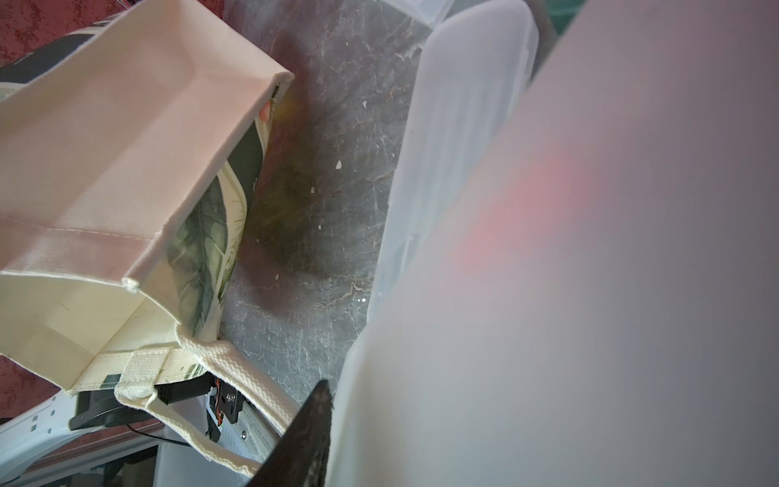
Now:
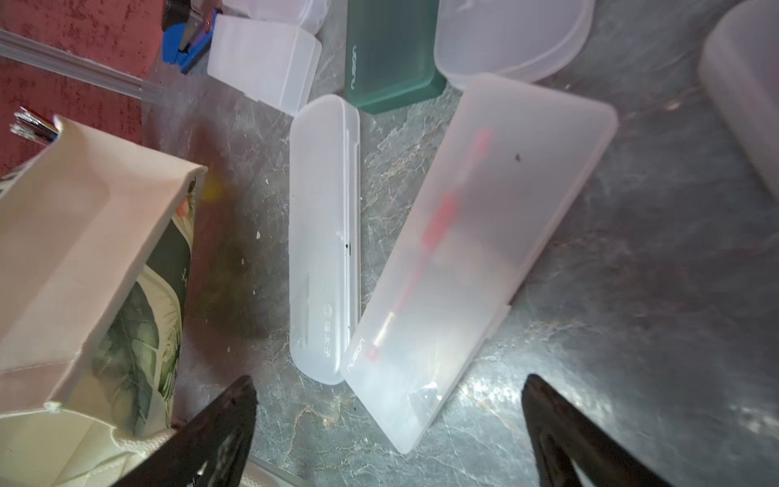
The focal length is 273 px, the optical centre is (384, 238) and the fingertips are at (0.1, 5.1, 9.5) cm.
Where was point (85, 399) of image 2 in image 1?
[158, 285]
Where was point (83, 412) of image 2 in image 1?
[156, 299]
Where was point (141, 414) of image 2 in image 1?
[202, 316]
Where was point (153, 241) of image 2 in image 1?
[237, 137]
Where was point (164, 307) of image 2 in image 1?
[236, 213]
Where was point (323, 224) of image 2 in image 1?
[444, 170]
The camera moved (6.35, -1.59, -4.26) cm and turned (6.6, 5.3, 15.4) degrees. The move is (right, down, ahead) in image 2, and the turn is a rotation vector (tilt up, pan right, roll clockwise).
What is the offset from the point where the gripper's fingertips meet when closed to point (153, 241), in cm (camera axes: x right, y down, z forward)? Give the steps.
Match in image 1: (237, 137)
Lens distortion: small
Without the rotation = (237, 137) rotated by (-6.6, -5.3, -15.4) degrees = (189, 213)
Shift in x = 189 - 153 = 36 px
Pixels from centre = 189 - 384 = -195 px
Depth = (focal length * move right - pixels from centre * move ahead) / shift = (273 * 6.35 - (-195) * (-4.26)) / 36 = (1733.55 - 830.7) / 36 = 902.85 / 36 = 25.1 cm
Right of the camera = (x - centre x) * depth / focal length = (153 - 384) * 25.1 / 273 = -21.2 cm
Down from the camera = (y - centre y) * depth / focal length = (241 - 238) * 25.1 / 273 = 0.3 cm
Offset = (right, down, depth) - fingertips = (-21.2, 0.3, 25.1) - (0.1, 5.1, 9.5) = (-21.3, -4.8, 15.6) cm
If I closed now, would that point be between the fingertips? no
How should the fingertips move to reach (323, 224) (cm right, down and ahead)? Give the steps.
Match in image 1: (444, 170)
Lens distortion: small
Without the rotation = (444, 170) rotated by (-6.6, -5.3, -15.4) degrees = (402, 193)
Shift in x = 402 - 323 = 79 px
Pixels from centre = 402 - 384 = 18 px
Depth = (focal length * move right - pixels from centre * move ahead) / shift = (273 * 6.35 - 18 * (-4.26)) / 79 = (1733.55 - (-76.68)) / 79 = 1810.23 / 79 = 22.9 cm
Right of the camera = (x - centre x) * depth / focal length = (323 - 384) * 22.9 / 273 = -5.1 cm
Down from the camera = (y - centre y) * depth / focal length = (224 - 238) * 22.9 / 273 = -1.2 cm
Offset = (right, down, depth) - fingertips = (-5.1, -1.2, 22.9) - (0.1, 5.1, 9.5) = (-5.2, -6.3, 13.4) cm
If I closed now, would that point be between the fingertips? no
